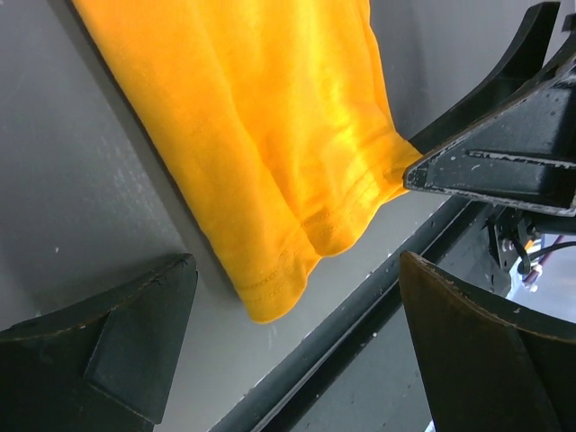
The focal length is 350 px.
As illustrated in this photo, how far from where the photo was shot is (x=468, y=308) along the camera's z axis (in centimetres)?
8.7

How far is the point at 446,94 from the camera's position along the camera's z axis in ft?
0.927

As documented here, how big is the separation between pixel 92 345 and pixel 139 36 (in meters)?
0.100

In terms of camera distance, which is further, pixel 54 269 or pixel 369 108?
pixel 369 108

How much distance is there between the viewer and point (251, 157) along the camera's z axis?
14.7 cm

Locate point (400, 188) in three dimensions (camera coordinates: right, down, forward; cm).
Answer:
(6.5, -1.7, 21.2)

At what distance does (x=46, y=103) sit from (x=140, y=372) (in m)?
0.093

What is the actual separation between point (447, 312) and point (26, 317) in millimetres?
136

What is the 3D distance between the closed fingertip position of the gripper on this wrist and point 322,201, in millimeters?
37

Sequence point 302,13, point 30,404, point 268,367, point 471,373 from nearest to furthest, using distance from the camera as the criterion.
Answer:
point 30,404 < point 471,373 < point 302,13 < point 268,367

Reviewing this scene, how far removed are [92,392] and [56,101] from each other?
0.315 ft

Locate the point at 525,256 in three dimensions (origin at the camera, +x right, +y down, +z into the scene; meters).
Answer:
(0.254, 0.044, 0.380)

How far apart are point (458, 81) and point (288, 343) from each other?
0.828 ft

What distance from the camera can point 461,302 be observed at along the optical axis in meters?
0.091

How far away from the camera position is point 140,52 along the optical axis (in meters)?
0.120

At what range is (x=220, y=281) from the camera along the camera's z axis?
16.4 centimetres

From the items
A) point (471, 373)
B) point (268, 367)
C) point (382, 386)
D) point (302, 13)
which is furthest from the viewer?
point (382, 386)

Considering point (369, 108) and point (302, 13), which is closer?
point (302, 13)

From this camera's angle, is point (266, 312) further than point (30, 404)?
Yes

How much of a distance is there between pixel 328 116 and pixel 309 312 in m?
0.109

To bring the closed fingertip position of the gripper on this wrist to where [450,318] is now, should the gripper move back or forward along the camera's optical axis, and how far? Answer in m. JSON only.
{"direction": "back", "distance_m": 0.051}

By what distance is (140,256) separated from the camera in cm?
14.0

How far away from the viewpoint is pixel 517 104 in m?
0.169

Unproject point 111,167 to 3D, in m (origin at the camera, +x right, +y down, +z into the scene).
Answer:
(-0.068, -0.018, 0.131)

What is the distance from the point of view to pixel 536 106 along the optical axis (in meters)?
0.167

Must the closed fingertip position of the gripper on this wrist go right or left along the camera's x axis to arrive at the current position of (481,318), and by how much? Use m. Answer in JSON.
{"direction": "right", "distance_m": 0.043}

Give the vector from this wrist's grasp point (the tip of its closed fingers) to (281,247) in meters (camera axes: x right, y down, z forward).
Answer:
(-0.006, -0.005, 0.009)
